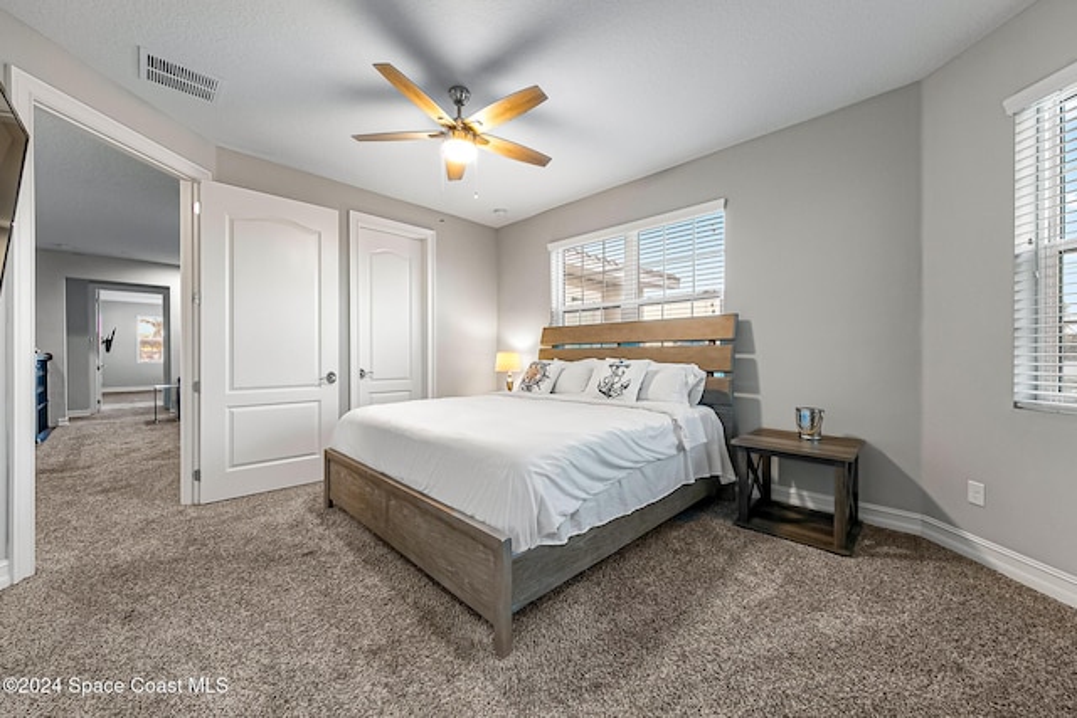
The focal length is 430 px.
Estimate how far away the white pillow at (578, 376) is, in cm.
358.1
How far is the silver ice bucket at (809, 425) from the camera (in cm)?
260.5
